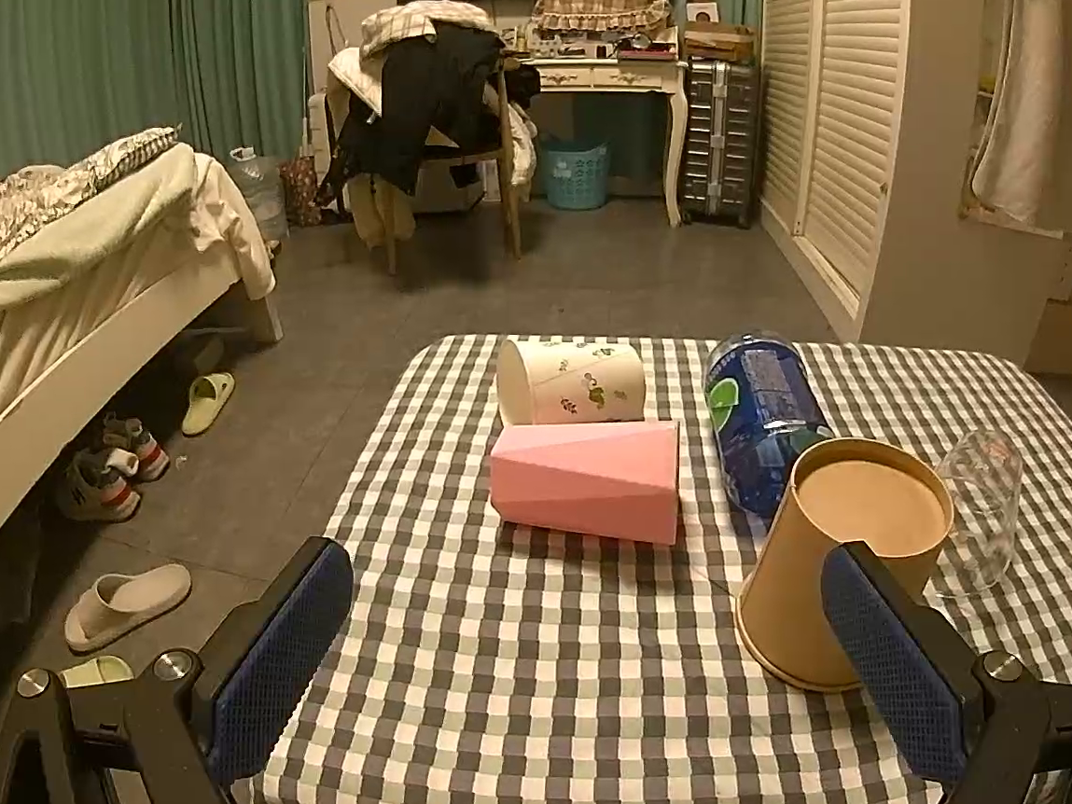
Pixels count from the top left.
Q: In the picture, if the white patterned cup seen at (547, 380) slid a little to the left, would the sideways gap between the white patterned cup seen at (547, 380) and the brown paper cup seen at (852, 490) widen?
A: yes
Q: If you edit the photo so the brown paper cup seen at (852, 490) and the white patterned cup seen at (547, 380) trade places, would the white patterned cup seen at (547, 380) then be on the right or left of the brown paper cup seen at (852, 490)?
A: right
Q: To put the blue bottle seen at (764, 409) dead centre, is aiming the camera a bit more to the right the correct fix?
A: yes
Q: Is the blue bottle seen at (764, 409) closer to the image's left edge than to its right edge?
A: no
